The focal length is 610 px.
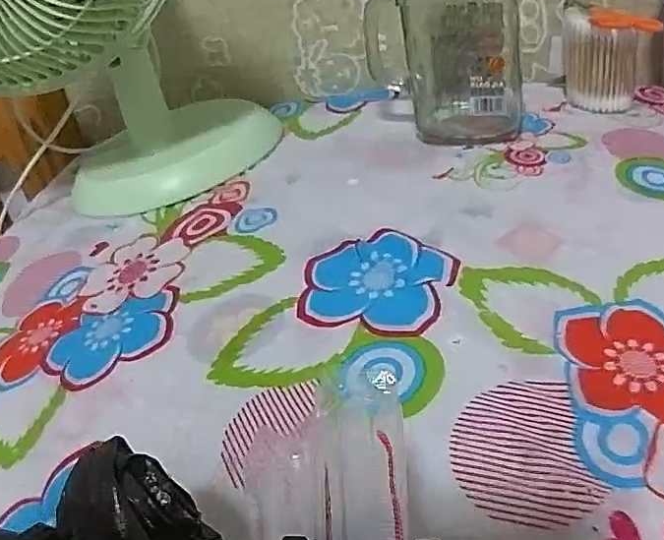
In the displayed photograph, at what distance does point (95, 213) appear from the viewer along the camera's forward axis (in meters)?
0.43

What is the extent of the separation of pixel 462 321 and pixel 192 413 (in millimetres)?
119

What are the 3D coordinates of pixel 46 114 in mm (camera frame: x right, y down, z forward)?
(-279, -167, 545)

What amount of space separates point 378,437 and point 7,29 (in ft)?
1.07

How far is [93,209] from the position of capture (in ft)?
1.40

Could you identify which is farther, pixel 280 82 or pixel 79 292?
pixel 280 82

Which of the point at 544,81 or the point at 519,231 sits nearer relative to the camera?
the point at 519,231

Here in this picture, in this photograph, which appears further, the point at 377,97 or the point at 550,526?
the point at 377,97

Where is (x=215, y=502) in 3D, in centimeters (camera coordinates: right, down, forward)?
(-4.2, 8.0, 19.9)

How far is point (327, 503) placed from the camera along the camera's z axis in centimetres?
11.3

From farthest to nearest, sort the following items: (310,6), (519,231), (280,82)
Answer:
1. (280,82)
2. (310,6)
3. (519,231)

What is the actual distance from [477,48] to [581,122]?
11.0cm

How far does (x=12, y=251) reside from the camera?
42.1 cm

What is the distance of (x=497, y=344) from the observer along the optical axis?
0.778 ft

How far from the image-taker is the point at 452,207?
0.34 meters

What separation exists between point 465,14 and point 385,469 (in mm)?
317

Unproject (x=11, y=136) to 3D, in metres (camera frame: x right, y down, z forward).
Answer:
(-0.322, -0.152, 0.550)

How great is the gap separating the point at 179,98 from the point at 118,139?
3.91 inches

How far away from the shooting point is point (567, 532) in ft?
0.54

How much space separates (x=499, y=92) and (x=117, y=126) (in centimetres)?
38.2

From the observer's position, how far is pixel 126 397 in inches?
10.02

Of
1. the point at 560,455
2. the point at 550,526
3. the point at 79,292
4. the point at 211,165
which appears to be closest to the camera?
the point at 550,526

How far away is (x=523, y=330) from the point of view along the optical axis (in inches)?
9.50
